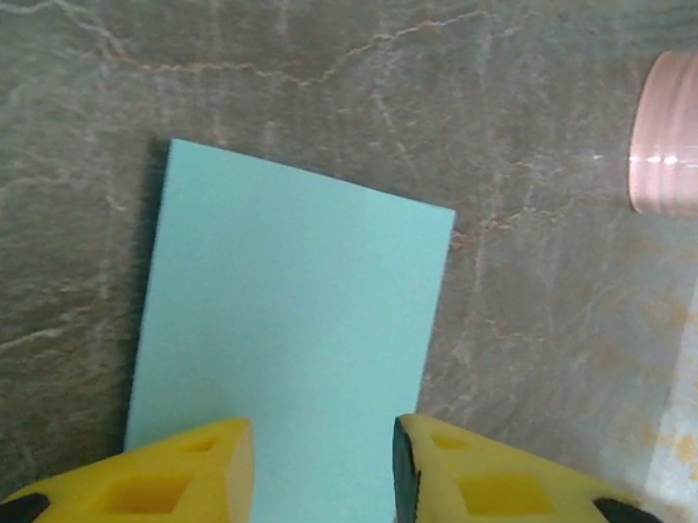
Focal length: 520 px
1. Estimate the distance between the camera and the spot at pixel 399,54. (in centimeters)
12.3 centimetres
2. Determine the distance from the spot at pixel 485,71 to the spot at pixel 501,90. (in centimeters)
1.2 centimetres
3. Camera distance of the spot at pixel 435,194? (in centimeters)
14.6 centimetres
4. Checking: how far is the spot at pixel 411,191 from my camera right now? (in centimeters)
13.7 centimetres
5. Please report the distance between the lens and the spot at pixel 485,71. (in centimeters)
15.4 centimetres
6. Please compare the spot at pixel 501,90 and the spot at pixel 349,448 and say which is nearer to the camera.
the spot at pixel 349,448
